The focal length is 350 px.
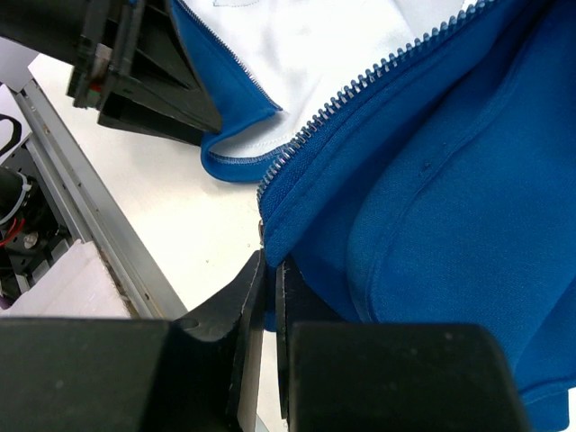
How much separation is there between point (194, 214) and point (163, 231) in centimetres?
3.4

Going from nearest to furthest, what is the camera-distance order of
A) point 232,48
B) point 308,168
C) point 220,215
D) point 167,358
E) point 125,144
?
point 167,358, point 308,168, point 220,215, point 232,48, point 125,144

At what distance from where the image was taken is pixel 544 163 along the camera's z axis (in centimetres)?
13.0

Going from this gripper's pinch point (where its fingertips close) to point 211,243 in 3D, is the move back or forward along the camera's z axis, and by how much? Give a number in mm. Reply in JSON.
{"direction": "forward", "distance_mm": 133}

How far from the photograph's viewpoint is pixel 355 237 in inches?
5.31

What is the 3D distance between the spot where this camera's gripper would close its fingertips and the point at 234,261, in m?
0.12

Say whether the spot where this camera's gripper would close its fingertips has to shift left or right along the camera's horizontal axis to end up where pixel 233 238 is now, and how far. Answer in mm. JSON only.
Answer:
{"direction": "left", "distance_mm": 37}

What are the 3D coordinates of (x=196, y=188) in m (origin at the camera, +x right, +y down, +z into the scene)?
(-0.081, -0.029, 0.313)

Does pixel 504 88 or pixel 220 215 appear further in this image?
pixel 220 215

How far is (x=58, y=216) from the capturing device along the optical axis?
1.250ft

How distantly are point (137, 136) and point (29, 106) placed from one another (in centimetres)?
29.6

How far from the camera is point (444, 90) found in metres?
0.12

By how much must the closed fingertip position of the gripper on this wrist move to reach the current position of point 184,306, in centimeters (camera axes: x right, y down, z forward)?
(-7.3, 4.9, 12.1)

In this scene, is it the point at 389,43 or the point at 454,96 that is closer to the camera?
the point at 454,96

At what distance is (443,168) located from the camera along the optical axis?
0.13m

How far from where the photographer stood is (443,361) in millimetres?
32

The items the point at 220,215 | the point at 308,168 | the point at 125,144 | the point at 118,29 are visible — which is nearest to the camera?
the point at 308,168

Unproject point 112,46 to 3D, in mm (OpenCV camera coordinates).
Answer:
(-109, -108, 215)

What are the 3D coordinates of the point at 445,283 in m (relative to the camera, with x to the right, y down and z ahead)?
(0.059, 0.023, 0.131)

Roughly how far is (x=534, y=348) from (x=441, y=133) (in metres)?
0.09

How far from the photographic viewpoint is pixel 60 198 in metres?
0.40

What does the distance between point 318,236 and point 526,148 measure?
0.09 meters

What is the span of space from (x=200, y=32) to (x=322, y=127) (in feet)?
0.83

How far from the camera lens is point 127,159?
371mm

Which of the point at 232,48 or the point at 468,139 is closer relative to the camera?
the point at 468,139

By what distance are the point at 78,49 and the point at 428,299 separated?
230mm

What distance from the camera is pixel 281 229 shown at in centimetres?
11.8
